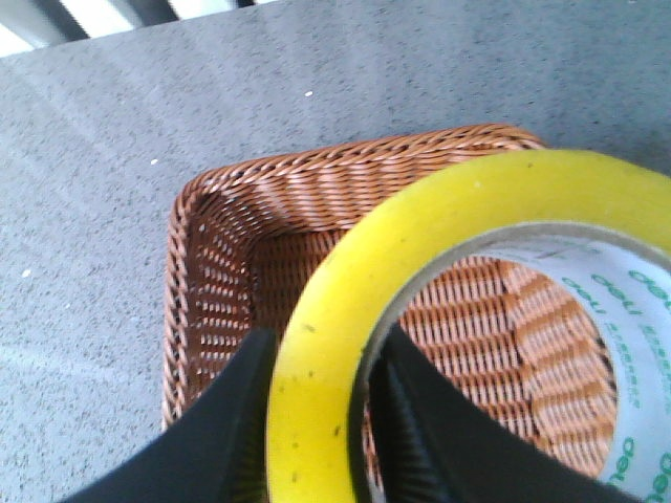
For this image, determine the depth of the spot at <42, 325>.
1) 77.1 cm
2) 149.0 cm
3) 39.9 cm
3)
For this image, determine the depth of the spot at <30, 42>.
1) 308.2 cm
2) 49.5 cm
3) 167.5 cm
4) 91.1 cm
2)
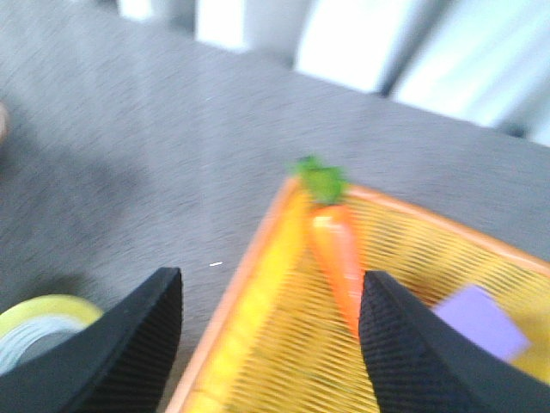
For this image, determine the depth of the spot at <35, 329>.
1) 127.4 cm
2) 237.2 cm
3) 36.7 cm
4) 68.4 cm
3)
For this image, determine the depth of the spot at <252, 333>.
1) 16.9 cm
2) 81.3 cm
3) 37.0 cm
3)
